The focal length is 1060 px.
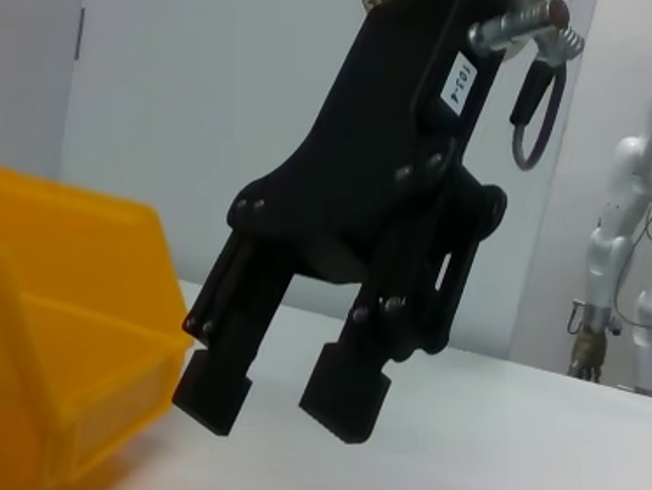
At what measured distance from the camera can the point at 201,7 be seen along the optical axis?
2.812 feet

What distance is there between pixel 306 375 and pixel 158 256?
0.209m

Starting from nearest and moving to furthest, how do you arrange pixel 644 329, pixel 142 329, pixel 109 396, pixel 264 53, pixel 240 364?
pixel 240 364
pixel 109 396
pixel 142 329
pixel 264 53
pixel 644 329

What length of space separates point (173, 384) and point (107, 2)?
45.0 cm

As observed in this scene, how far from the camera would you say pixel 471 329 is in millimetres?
857

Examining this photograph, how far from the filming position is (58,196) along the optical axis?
53.5cm

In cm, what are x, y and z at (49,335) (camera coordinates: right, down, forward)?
(-14.2, 4.7, 54.0)

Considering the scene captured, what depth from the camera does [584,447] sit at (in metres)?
0.684

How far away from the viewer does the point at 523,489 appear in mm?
597

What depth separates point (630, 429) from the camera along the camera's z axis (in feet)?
2.418

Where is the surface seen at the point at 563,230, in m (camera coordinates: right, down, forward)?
(0.550, -0.035, 2.553)

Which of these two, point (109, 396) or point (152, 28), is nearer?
point (109, 396)

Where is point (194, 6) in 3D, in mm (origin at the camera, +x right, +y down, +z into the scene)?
(-106, -194, 858)

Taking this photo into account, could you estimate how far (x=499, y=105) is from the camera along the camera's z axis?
83.0cm

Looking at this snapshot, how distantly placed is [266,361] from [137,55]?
12.04 inches

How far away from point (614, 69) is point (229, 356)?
89.14 inches

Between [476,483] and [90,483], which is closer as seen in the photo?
[90,483]

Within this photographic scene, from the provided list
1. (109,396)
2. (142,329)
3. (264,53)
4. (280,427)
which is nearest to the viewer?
(109,396)

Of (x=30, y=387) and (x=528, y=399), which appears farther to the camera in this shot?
(x=528, y=399)

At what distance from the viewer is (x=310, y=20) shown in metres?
0.843

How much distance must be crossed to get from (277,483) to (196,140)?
40.6 centimetres

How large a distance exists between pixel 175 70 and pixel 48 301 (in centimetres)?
37.1

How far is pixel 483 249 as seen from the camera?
2.775 ft
